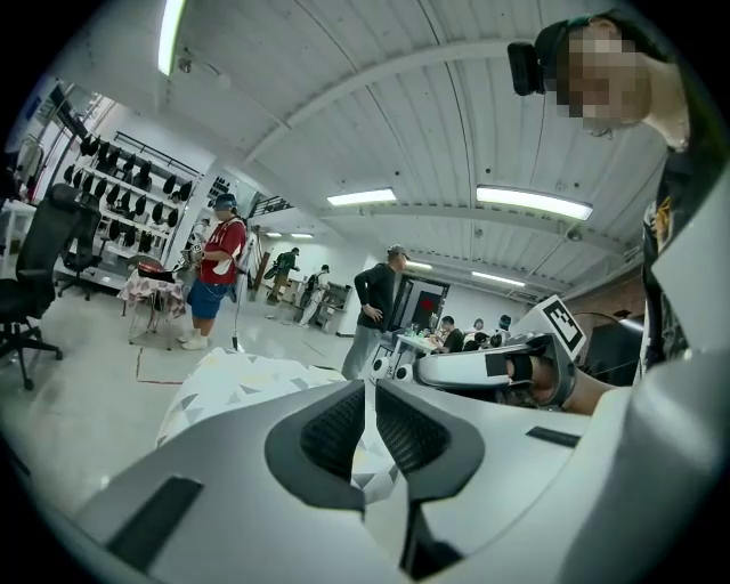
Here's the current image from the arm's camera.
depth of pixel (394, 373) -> 2.42 meters.
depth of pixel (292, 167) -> 2.55 meters.
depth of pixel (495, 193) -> 1.36 meters.
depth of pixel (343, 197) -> 2.45 meters.
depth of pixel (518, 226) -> 1.81 meters.
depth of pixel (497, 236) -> 2.53 meters.
